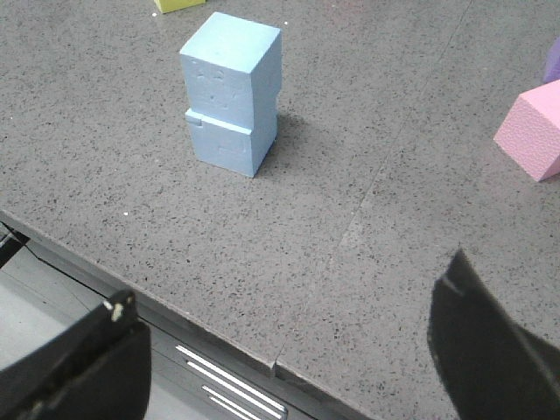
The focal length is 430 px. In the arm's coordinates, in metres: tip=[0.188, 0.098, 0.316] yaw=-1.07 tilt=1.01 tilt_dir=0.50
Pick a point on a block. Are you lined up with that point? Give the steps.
Block: pixel (528, 136)
Where the gripper would land, going straight down: below the image
Gap right in the image ~ 0.221 m
Gap up in the image ~ 0.236 m
Image right, in the arm's axes = (cos(yaw), sin(yaw)) = (cos(-1.07), sin(-1.07)) = (0.480, -0.877)
Image up, in the arm's axes = (-sin(yaw), cos(yaw)) = (0.877, 0.480)
Move = gap right * image right + gap up * image up = 0.221 * (0.480, -0.877) + 0.236 * (0.877, 0.480) = (0.313, -0.081) m
Target = tip + move = (0.188, 0.098) + (0.313, -0.081) = (0.501, 0.017) m
Length of the move = sqrt(0.313**2 + (-0.081)**2) = 0.323 m
Lined up (within 0.02 m)? 0.323 >= 0.02, so no
